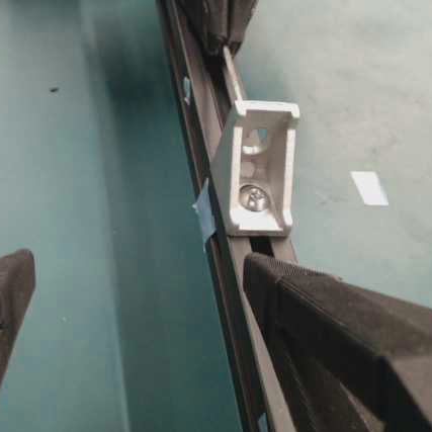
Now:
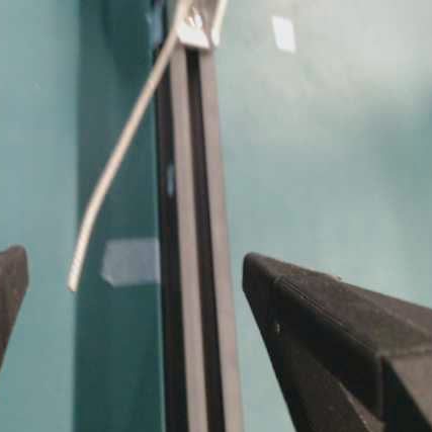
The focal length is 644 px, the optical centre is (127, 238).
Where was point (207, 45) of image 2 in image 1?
[279, 227]
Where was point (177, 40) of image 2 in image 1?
[235, 227]
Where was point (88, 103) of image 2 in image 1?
[135, 327]
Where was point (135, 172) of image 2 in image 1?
[212, 414]
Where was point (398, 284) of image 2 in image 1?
out of view
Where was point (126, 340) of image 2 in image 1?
out of view
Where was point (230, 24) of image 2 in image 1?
[298, 190]
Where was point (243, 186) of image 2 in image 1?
hidden
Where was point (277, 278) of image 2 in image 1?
on the gripper
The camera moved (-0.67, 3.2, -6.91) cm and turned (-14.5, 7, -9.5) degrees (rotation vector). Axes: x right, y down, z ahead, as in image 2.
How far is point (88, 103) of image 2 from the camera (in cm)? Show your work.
In image 1: (135, 327)
Lens distortion: small
Without the rotation = (135, 327) rotated by (14.5, -7, 9.5) degrees = (55, 157)
Shift in y = 157 − 103 = 54 px
Pixels from centre = 157 − 238 = -81 px
Depth = (focal length × move down − pixels from centre × move ahead) / shift = (644 × 3.2 − (-81) × (-6.91)) / 54 = (2060.8 − 559.71) / 54 = 1501.09 / 54 = 27.8 cm
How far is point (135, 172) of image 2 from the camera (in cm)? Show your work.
In image 1: (212, 414)
Lens distortion: small
Without the rotation = (212, 414) rotated by (14.5, -7, 9.5) degrees = (115, 251)
Shift in y = 251 − 172 = 79 px
Pixels from centre = 251 − 238 = 13 px
Depth = (focal length × move down − pixels from centre × move ahead) / shift = (644 × 3.2 − 13 × (-6.91)) / 79 = (2060.8 − (-89.83)) / 79 = 2150.63 / 79 = 27.2 cm
